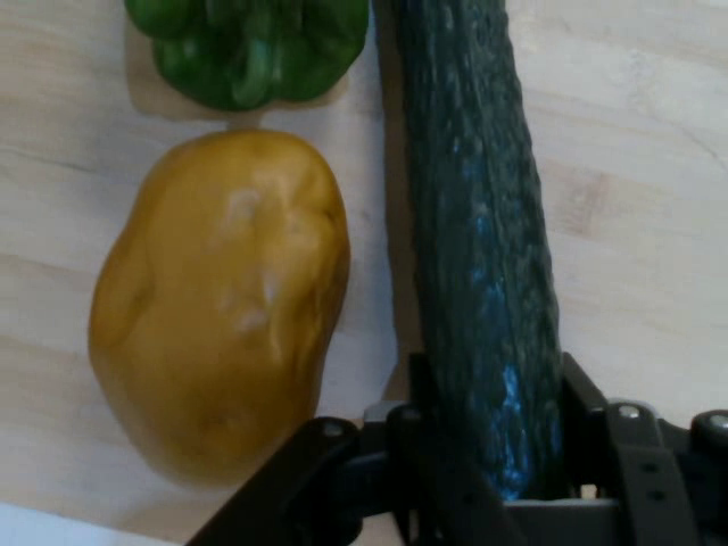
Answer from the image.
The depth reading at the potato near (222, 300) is 15.6 cm.
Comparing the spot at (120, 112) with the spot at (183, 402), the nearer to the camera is the spot at (183, 402).
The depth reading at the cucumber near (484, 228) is 15.4 cm.
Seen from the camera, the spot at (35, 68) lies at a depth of 22.5 cm.
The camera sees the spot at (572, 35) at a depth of 23.7 cm.
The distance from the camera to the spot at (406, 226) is 21.8 cm.
